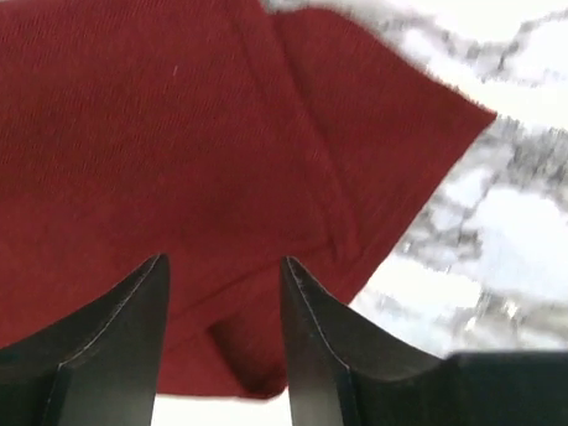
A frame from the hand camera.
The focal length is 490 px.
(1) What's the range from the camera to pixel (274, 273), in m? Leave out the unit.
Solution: 0.193
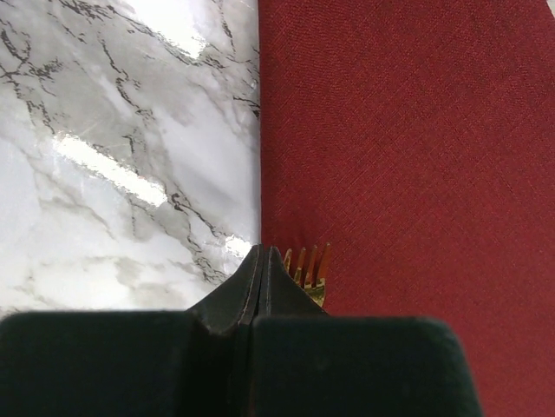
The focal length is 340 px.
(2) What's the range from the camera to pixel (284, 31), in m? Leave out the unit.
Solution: 0.143
